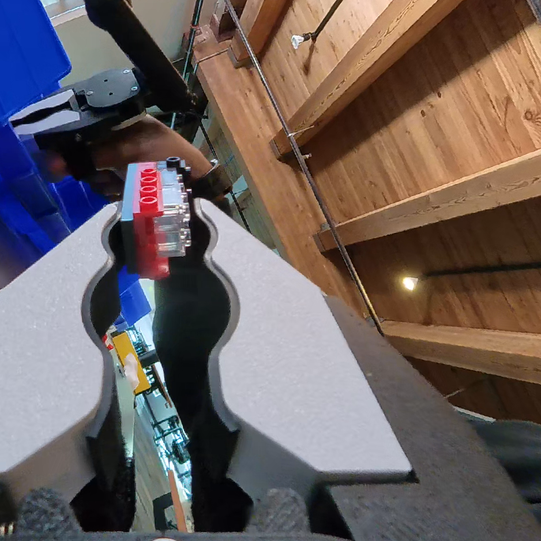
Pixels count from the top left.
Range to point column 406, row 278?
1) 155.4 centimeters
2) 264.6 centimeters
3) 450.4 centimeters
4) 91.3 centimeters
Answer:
3
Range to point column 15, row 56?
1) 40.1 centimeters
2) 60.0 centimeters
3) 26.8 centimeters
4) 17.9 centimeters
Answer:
3
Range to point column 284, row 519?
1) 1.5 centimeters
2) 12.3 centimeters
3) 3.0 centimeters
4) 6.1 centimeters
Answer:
4
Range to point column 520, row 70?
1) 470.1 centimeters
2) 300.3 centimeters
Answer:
2
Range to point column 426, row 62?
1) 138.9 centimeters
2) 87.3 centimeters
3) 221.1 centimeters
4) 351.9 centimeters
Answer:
4
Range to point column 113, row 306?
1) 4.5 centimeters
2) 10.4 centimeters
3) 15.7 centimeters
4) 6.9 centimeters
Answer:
2
